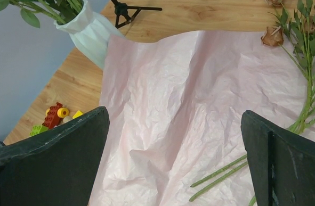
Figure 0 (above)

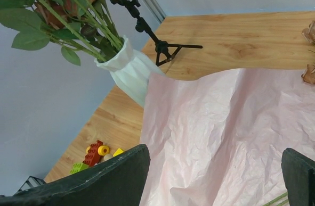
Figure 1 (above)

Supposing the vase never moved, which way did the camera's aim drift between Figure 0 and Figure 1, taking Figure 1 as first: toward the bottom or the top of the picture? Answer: The bottom.
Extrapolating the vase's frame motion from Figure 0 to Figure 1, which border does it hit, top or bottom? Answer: Bottom.
